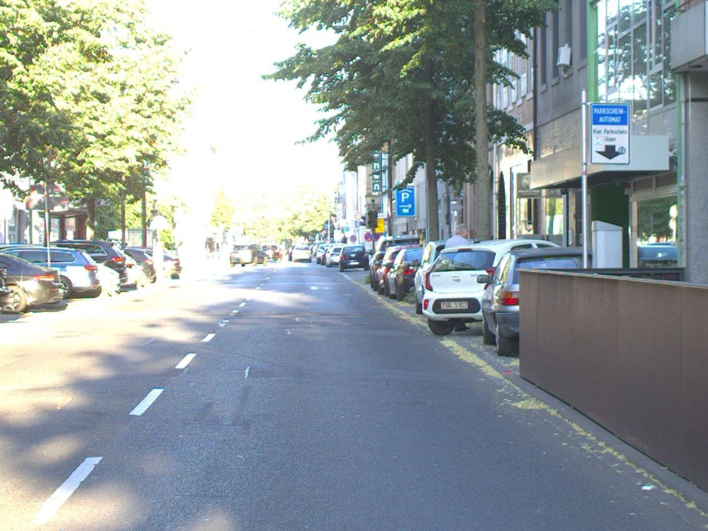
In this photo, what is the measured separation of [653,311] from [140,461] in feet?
13.1

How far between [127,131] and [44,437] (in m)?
42.4

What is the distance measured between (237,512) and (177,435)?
389 cm

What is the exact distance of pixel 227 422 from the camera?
15.3m

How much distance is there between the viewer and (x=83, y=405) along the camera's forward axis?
16.9 meters

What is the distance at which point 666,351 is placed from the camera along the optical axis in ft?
44.0

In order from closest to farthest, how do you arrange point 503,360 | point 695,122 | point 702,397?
point 702,397, point 503,360, point 695,122

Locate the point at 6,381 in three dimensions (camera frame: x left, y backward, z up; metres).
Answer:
(3.76, -20.49, -1.25)

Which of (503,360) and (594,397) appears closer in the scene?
(594,397)

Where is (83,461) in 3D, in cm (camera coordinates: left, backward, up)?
(179, -1254, -129)

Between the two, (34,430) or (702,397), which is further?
(34,430)

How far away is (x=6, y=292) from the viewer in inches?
1441

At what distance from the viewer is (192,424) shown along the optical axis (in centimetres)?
1500

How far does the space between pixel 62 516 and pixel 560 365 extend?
384 inches

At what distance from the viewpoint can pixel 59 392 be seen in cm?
1836

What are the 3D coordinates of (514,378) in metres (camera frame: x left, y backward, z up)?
(-1.79, -21.27, -1.25)

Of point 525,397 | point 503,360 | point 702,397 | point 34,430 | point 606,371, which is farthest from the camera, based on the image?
point 503,360

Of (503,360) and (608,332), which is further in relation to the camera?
(503,360)

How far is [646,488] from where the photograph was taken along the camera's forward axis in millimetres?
12049

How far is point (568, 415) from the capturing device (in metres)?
16.9

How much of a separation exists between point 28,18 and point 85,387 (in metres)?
19.7

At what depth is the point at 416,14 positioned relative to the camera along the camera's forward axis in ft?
107

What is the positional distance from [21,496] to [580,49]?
37.4 m
